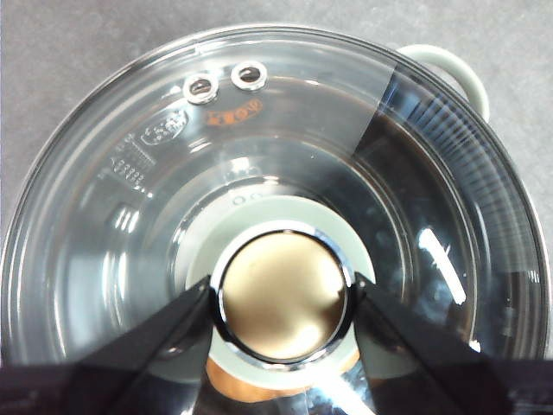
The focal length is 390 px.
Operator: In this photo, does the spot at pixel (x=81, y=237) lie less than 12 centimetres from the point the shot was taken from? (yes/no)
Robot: No
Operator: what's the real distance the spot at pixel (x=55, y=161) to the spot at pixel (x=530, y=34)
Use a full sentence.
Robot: The estimated distance from the spot at pixel (x=530, y=34) to the spot at pixel (x=55, y=161) is 40.3 centimetres.
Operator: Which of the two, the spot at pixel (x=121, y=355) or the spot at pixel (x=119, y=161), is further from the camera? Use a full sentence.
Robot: Of the spot at pixel (x=121, y=355) and the spot at pixel (x=119, y=161), the more remote from the camera is the spot at pixel (x=119, y=161).
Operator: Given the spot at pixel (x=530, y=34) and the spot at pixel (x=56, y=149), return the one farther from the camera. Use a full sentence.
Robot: Checking the spot at pixel (x=530, y=34) against the spot at pixel (x=56, y=149), the farther from the camera turns out to be the spot at pixel (x=530, y=34).
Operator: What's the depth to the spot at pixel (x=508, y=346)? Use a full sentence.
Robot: The spot at pixel (x=508, y=346) appears at a camera distance of 16.8 centimetres.
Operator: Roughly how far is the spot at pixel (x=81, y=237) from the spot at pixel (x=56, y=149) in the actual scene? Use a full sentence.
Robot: As the crow flies, the spot at pixel (x=81, y=237) to the spot at pixel (x=56, y=149) is 3.9 centimetres.
